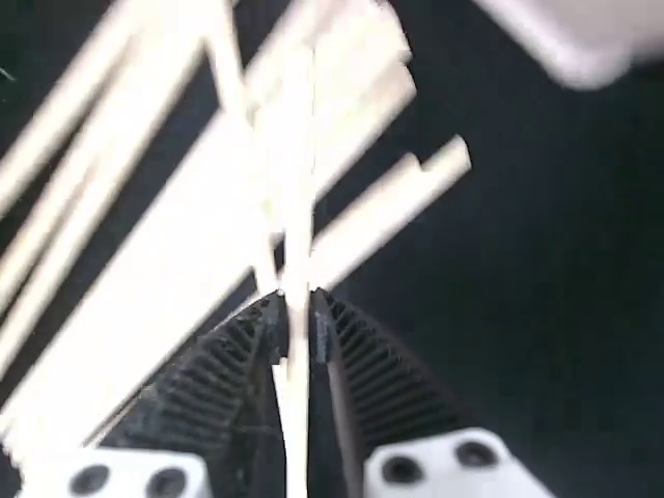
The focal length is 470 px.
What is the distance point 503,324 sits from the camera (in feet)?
0.547

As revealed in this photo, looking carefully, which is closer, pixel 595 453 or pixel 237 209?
pixel 237 209

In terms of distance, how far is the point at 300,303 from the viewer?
13.5cm

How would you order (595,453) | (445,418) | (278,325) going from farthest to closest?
(595,453), (278,325), (445,418)

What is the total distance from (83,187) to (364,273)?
95 millimetres

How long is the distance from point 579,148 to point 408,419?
4.41 inches

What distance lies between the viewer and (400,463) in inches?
3.05

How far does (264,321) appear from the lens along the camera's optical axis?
0.119 meters

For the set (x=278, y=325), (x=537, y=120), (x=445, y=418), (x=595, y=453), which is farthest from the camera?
(x=595, y=453)

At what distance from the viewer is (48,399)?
167 mm

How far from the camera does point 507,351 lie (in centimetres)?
16.9

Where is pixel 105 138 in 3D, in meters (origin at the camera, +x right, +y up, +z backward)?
(-0.068, 0.032, -0.147)

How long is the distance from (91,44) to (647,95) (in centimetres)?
17.1

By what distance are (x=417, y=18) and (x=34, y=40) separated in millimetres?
113

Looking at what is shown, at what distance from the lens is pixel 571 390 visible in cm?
17.4

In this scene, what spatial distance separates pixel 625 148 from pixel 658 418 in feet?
0.347

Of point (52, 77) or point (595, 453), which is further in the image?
point (595, 453)

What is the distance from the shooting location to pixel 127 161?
0.488ft

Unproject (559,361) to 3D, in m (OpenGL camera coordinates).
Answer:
(0.084, -0.043, -0.171)

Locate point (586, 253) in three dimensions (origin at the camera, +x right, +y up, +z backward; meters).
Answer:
(0.089, -0.004, -0.161)

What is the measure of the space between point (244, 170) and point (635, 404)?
0.167 meters

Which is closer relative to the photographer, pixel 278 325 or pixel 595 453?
pixel 278 325

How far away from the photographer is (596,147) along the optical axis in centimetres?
15.3
